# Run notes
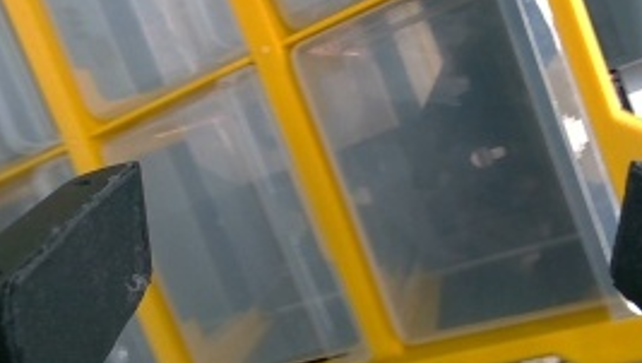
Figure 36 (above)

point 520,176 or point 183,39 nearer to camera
It's point 520,176.
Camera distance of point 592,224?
Looks like 15.5 centimetres.
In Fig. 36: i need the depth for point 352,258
It's 18.9 centimetres away.
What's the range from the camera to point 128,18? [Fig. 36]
20.4 centimetres.
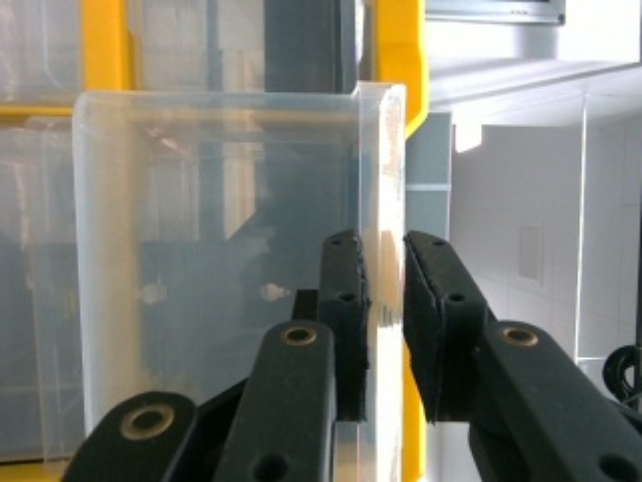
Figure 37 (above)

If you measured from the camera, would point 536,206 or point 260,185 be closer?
Point 260,185 is in front.
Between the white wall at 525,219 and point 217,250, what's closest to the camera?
That's point 217,250.
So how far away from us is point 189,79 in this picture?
Somewhere near 14.9 centimetres.
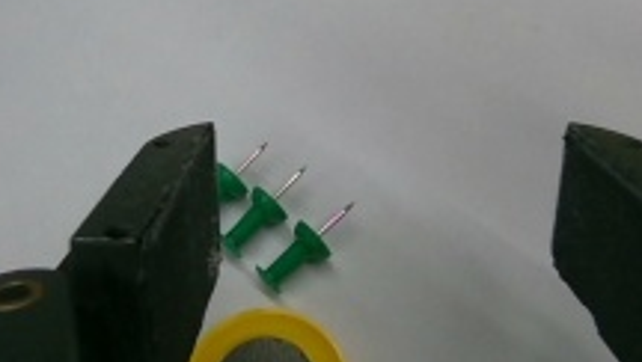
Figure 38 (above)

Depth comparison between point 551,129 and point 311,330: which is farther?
I'd go with point 551,129.
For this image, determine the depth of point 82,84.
Maybe 15.3 centimetres.
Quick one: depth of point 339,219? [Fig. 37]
It's about 13.9 centimetres away.
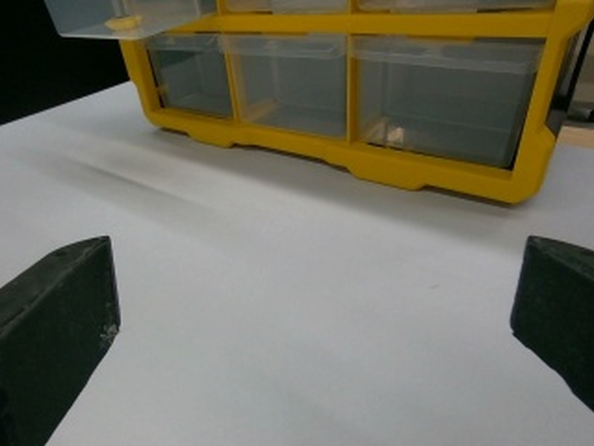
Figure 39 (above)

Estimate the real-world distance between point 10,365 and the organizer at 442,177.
I get 27.7 centimetres.
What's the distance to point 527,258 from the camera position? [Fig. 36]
I'd estimate 17.1 centimetres.
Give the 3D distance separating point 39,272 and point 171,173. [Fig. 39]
Looks like 30.5 centimetres.
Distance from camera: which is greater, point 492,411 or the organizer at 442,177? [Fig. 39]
The organizer at 442,177 is more distant.
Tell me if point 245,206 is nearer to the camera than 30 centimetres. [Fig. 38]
Yep.
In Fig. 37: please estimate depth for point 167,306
It's roughly 13.3 centimetres from the lens.
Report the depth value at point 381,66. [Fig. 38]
Roughly 15.0 centimetres from the viewpoint.
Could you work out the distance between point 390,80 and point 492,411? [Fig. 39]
21.6 centimetres
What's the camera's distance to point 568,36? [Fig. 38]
I'd say 15.0 centimetres.
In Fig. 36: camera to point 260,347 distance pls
21.8 centimetres or so.
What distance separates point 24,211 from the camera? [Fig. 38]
Point 24,211 sits about 13.7 centimetres away.
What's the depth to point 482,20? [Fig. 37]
Maybe 134.1 centimetres.
